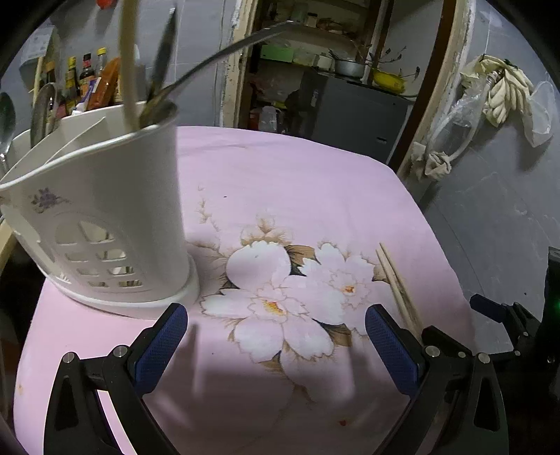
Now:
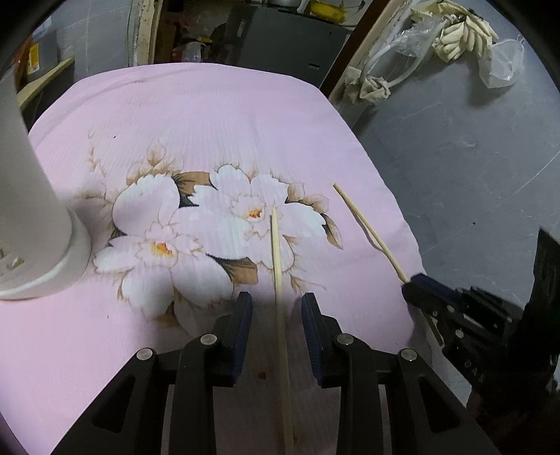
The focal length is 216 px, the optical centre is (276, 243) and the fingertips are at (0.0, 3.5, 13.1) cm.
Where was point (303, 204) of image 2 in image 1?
[386, 282]
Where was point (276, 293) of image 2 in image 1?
[367, 357]
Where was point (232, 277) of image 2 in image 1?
[332, 338]
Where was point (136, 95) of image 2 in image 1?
[239, 160]
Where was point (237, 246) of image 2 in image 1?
[336, 314]
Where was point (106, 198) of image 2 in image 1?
[220, 251]
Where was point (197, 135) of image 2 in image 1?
[300, 211]
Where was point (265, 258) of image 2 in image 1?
[357, 325]
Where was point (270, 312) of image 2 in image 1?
[359, 370]
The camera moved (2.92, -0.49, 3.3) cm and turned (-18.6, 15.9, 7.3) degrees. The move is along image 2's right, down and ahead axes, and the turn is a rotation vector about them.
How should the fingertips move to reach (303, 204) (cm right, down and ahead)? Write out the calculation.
Same point in image 1: (386, 282)
Lens distortion: too large to triangulate
Depth by eye ≈ 18.1 cm
Right of the camera = (x - centre x) · depth / focal length = (303 - 276) · 18.1 / 216 = 2.3 cm
Down from the camera = (y - centre y) · depth / focal length = (204 - 243) · 18.1 / 216 = -3.3 cm
From the fingertips = (right, down, depth) - fingertips = (2.3, -3.3, 18.1) - (0.0, 3.5, 13.1) = (2.3, -6.8, 5.0) cm
Would the fingertips close on that exact spot? no
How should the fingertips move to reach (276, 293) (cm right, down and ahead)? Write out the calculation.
Same point in image 1: (367, 357)
Lens distortion: too large to triangulate
Depth by eye ≈ 13.2 cm
Right of the camera = (x - centre x) · depth / focal length = (276 - 276) · 13.2 / 216 = 0.0 cm
Down from the camera = (y - centre y) · depth / focal length = (293 - 243) · 13.2 / 216 = 3.1 cm
From the fingertips = (right, down, depth) - fingertips = (0.0, 3.1, 13.2) - (0.0, 3.5, 13.1) = (0.0, -0.4, 0.1) cm
Would the fingertips close on that exact spot? yes
